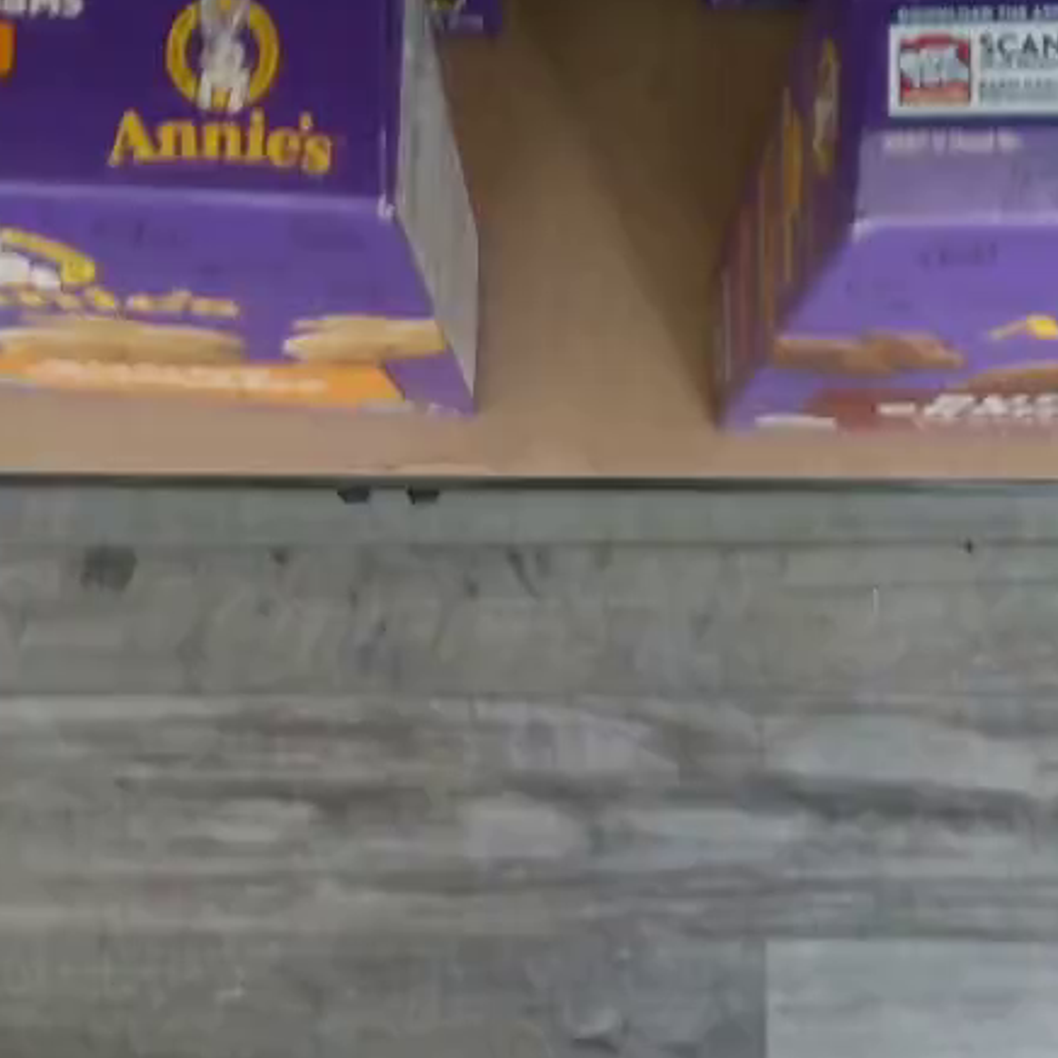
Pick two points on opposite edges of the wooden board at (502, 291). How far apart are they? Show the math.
Physical span ≈ 12.1 cm
Edge pixels: (502, 40), (502, 476)
Apparent span = 476 - 40 = 436 px
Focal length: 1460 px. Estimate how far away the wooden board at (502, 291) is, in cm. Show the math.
Depth = focal length · physical span / apparent span = 1460 · 12.1 / 436 = 40.5 cm
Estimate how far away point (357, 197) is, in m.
0.206
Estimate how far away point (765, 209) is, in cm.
28.9
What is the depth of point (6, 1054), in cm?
46.3
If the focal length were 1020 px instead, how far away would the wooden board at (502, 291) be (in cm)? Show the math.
Depth = focal length · physical span / apparent span = 1020 · 12.1 / 436 = 28.3 cm
